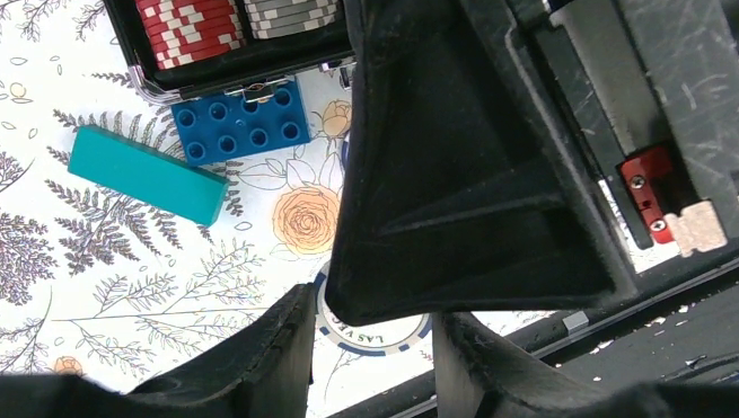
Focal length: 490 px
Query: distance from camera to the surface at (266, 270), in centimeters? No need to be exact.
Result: About 27 cm.
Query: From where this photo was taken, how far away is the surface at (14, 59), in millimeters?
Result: 245 mm.
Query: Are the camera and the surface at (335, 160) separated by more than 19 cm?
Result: Yes
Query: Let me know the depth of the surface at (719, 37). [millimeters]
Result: It's about 63 mm away.
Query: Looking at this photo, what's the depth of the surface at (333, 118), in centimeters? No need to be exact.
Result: The surface at (333, 118) sits about 25 cm away.
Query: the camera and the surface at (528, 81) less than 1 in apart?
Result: No
